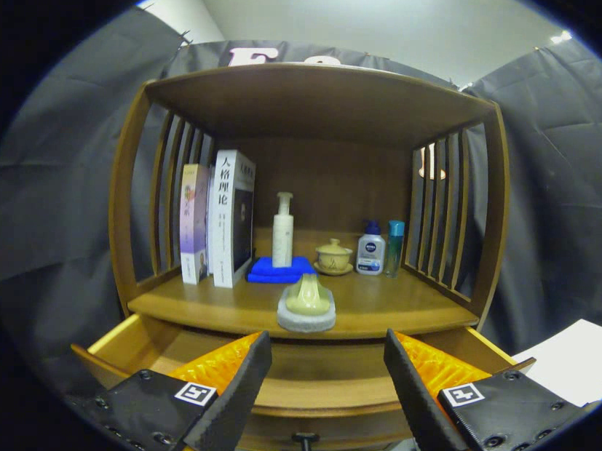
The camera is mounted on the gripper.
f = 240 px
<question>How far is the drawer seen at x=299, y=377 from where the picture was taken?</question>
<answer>roughly 282 mm</answer>
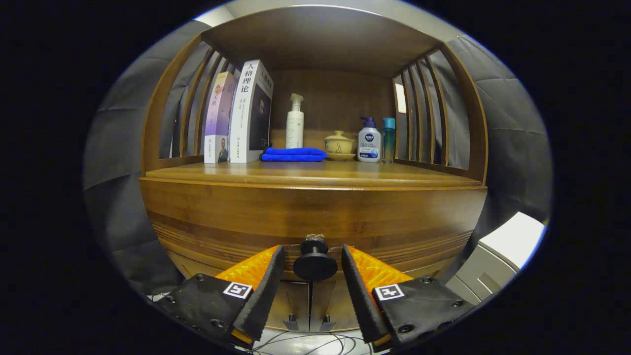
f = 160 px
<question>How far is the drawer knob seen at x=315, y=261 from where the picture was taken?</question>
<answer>roughly 115 mm</answer>
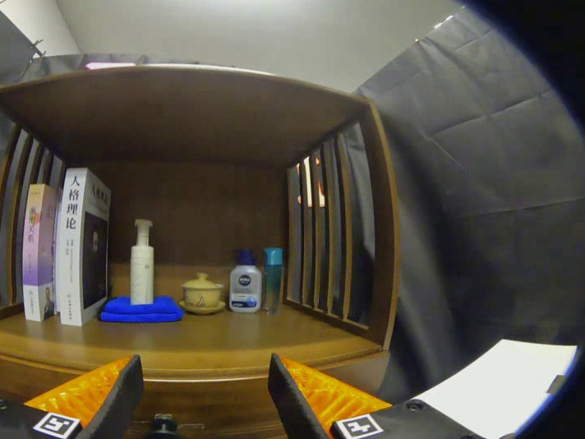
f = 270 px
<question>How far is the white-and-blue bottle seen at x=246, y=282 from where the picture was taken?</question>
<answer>roughly 491 mm</answer>
